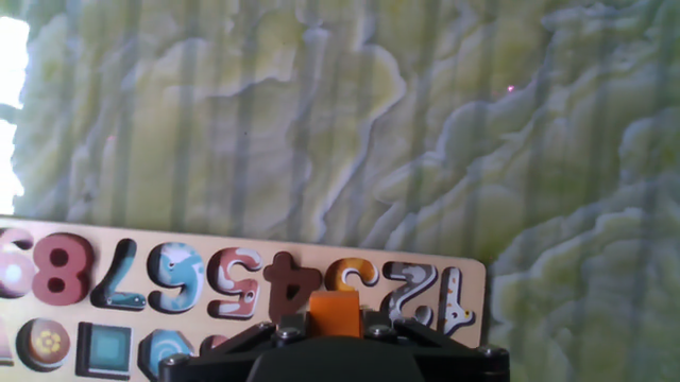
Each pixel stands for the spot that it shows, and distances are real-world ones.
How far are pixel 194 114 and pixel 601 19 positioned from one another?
0.28m

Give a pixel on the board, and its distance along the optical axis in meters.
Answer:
(466, 278), 0.324 meters

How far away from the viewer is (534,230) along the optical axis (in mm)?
329

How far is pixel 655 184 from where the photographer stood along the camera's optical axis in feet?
1.08

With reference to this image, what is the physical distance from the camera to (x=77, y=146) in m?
0.33

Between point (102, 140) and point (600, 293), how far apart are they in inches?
14.01

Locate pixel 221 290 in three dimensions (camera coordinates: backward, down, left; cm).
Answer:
(-32.7, 7.1, 8.3)

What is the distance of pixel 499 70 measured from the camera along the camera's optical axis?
32.6 centimetres

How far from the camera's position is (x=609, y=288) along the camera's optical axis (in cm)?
33.0

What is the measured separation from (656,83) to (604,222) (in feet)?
0.33

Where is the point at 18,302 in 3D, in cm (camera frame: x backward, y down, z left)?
(-32.7, 7.9, 22.1)

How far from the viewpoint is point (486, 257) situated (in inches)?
12.98

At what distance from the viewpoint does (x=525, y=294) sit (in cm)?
33.0

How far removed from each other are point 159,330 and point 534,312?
256 mm

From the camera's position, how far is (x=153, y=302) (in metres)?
0.33
